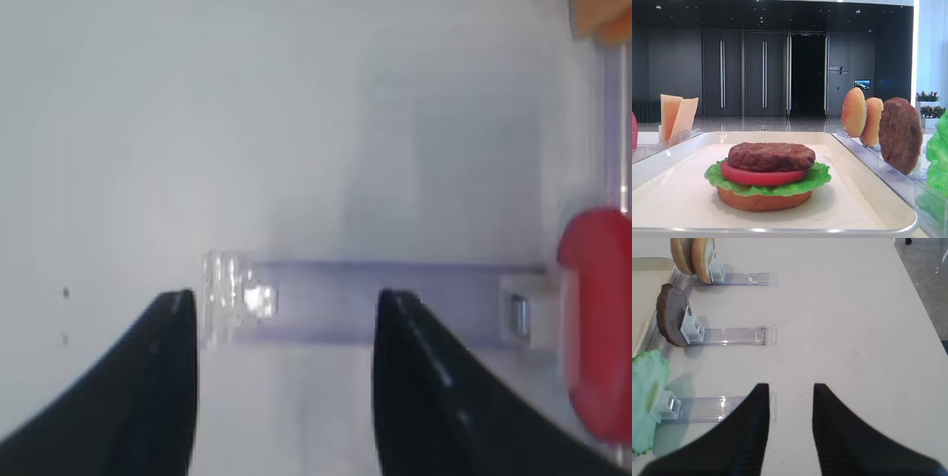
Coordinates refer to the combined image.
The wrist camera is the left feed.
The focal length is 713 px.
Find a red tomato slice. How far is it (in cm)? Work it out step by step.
Location: (609, 326)
Opposite edges: (604, 209), (619, 442)
Span in pixels = √((619 − 604)² + (442 − 209)²) = 233 px
Physical span ≈ 7.9 cm
Distance from the camera = focal length × physical span ÷ span in pixels = 713 × 7.9 ÷ 233 = 24.2 cm
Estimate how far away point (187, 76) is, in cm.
31.8
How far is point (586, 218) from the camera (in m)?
0.268
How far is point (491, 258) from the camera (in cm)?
30.8
